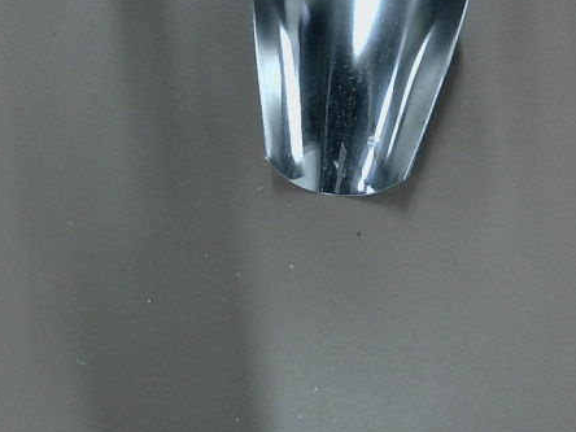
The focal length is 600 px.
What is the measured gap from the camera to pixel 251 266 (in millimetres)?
306

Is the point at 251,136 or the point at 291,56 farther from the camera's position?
the point at 251,136

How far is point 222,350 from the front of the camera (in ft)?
1.013

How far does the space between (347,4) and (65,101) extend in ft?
0.492

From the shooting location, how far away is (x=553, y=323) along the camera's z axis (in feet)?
0.979

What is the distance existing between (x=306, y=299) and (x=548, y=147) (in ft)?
0.469

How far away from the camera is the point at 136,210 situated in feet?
1.013

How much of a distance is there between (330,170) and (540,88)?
11.3 cm

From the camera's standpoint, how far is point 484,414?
11.89 inches

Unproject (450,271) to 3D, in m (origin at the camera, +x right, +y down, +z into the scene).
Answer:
(0.082, 0.028, 0.301)

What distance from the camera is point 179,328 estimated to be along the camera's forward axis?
310 millimetres

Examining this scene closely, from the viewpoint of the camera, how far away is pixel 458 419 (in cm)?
30.3

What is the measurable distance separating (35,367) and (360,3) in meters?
0.244

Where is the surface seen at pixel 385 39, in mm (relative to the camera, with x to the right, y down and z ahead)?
(46, -83, 279)

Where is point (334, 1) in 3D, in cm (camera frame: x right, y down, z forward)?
(2.2, -10.0, 27.9)

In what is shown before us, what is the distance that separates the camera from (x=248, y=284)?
0.307 meters

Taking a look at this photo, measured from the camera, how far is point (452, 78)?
29.8cm

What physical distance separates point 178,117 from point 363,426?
0.183 meters
